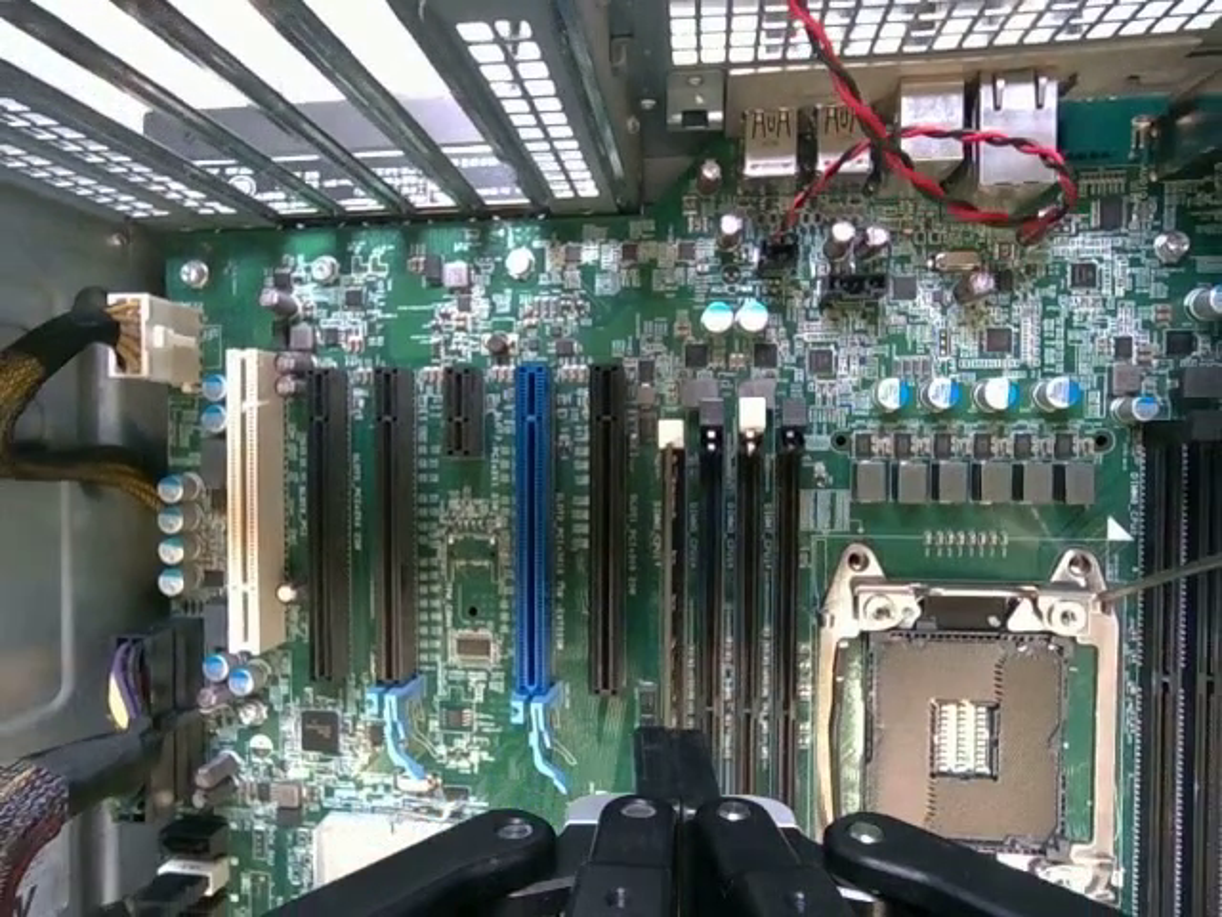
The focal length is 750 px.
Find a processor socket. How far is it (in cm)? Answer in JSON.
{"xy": [965, 736], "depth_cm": 20.0}
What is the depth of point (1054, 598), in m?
0.192
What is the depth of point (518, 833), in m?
0.099
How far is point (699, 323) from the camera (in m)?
0.208
